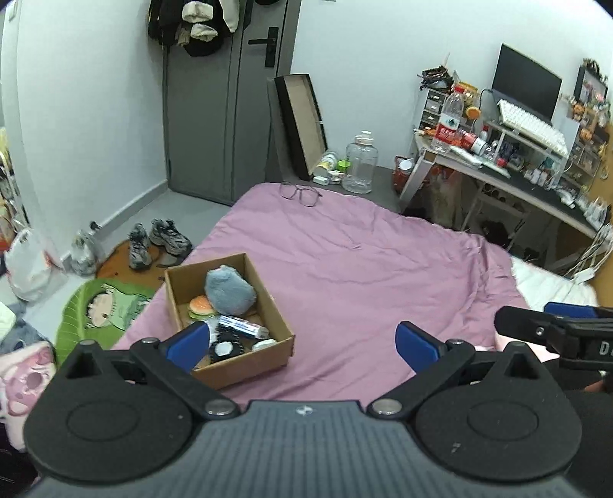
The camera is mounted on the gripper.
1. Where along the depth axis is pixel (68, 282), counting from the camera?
1.021 meters
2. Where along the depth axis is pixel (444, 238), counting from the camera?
0.786 meters
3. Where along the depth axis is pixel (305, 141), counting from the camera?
1.073 meters
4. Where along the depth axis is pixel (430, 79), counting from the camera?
0.920 meters
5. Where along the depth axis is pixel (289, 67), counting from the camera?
1.136 meters
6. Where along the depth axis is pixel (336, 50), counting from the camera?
1.031 meters
